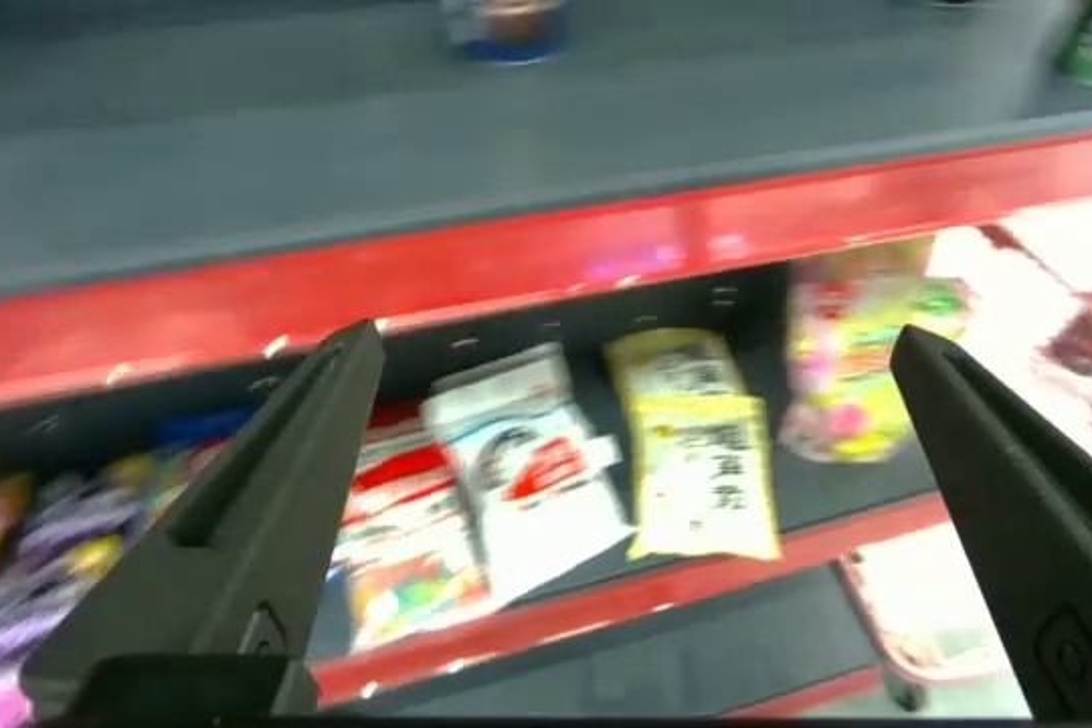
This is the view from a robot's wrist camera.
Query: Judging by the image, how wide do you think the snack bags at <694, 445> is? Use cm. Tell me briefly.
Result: Approximately 13.3 centimetres.
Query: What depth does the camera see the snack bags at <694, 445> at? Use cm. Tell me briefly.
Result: It's 68.7 centimetres away.
